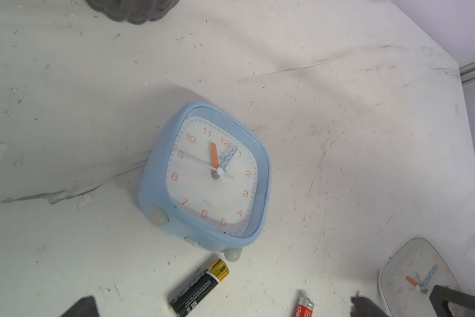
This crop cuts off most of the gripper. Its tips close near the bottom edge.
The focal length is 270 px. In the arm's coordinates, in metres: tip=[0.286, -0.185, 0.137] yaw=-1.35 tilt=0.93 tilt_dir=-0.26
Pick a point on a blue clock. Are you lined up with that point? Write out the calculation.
Blue clock: at (205, 190)
Where the gripper would land if lowered straight down: (136, 285)
Offset right in the picture ≈ 0.031 m
Offset up in the picture ≈ 0.060 m
Picture right, in the arm's axes = (cos(yaw), sin(yaw)) = (cos(-1.35), sin(-1.35)) = (0.219, -0.976)
Picture up, in the arm's axes = (-sin(yaw), cos(yaw)) = (0.976, 0.219)
Move = offset right × picture right + offset up × picture up = 0.031 × (0.219, -0.976) + 0.060 × (0.976, 0.219) = (0.065, -0.017) m
Target = tip + move = (0.286, -0.185) + (0.065, -0.017) = (0.351, -0.202) m
Distance to move = √(0.065² + (-0.017)²) = 0.067 m
Lined up (within 0.02 m)? 0.067 ≥ 0.02, so no
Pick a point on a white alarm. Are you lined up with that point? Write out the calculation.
White alarm: at (405, 281)
Where the gripper would land if lowered straight down: (136, 285)
Offset right in the picture ≈ 0.254 m
Offset up in the picture ≈ -0.005 m
Picture right, in the arm's axes = (cos(yaw), sin(yaw)) = (cos(-1.35), sin(-1.35)) = (0.219, -0.976)
Picture up, in the arm's axes = (-sin(yaw), cos(yaw)) = (0.976, 0.219)
Move = offset right × picture right + offset up × picture up = 0.254 × (0.219, -0.976) + (-0.005) × (0.976, 0.219) = (0.051, -0.249) m
Target = tip + move = (0.286, -0.185) + (0.051, -0.249) = (0.337, -0.434) m
Distance to move = √(0.051² + (-0.249)²) = 0.254 m
Lined up (within 0.02 m)? 0.254 ≥ 0.02, so no
